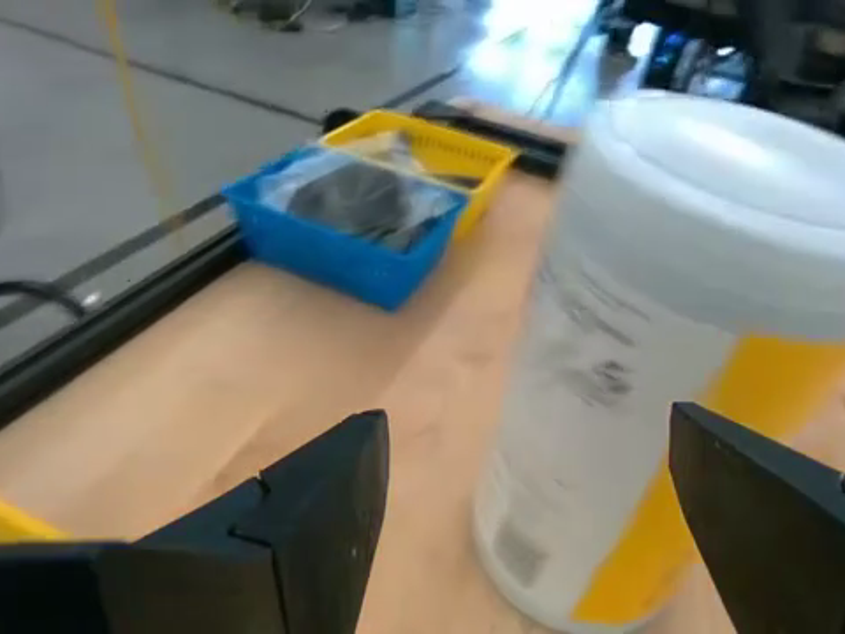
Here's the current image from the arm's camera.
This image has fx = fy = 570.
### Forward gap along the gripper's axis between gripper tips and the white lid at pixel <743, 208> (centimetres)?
4.0

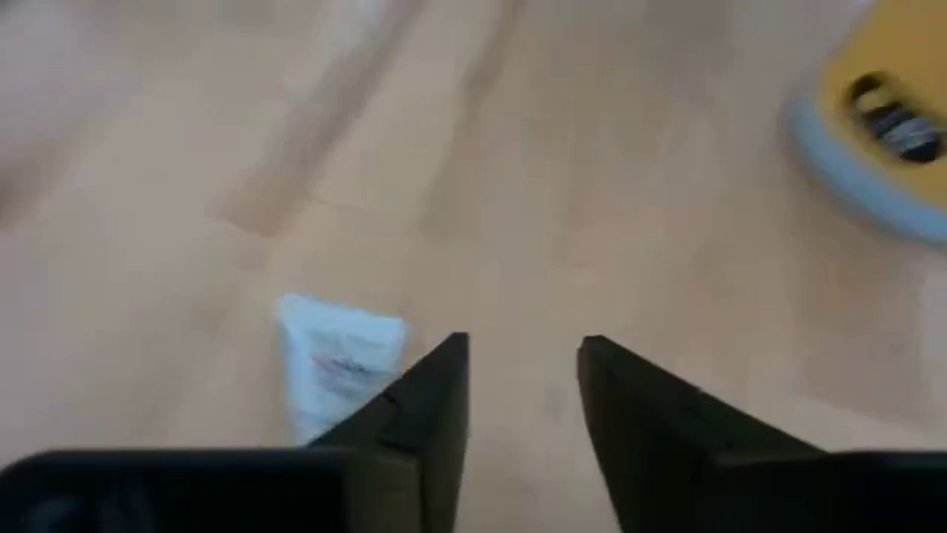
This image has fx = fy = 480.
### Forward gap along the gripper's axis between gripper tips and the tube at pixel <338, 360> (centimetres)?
4.2

